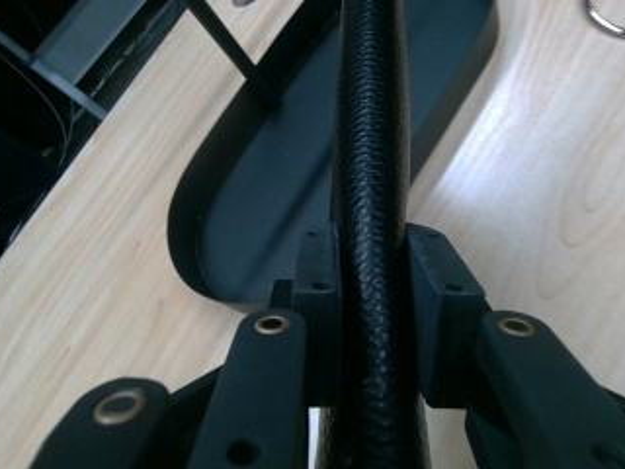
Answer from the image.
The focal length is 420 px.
- depth to the black rod at pixel (374, 147) (cm): 11.4
- point (565, 24) distance from lens (cm): 25.5
- point (481, 241) depth (cm): 22.4
- camera-to-point (2, 71) distance (cm): 150.8
- point (188, 178) depth estimate (cm): 31.1
- point (127, 341) camera distance (cm): 31.3
- sensor-to-point (124, 73) distance (cm): 162.5
